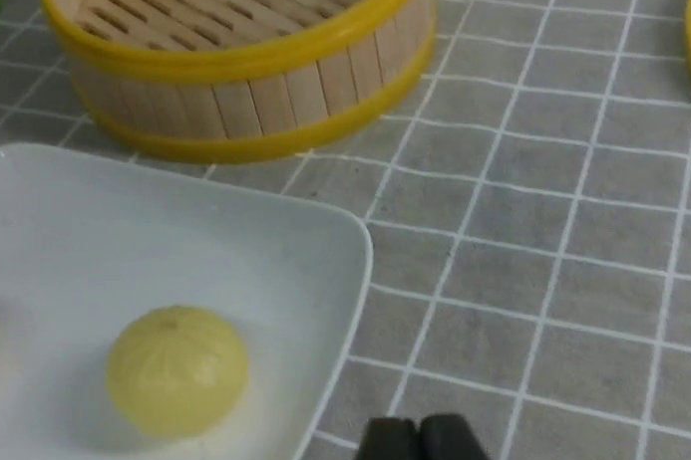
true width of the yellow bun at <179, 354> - 2.1 inches
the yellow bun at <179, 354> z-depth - 13.7 inches
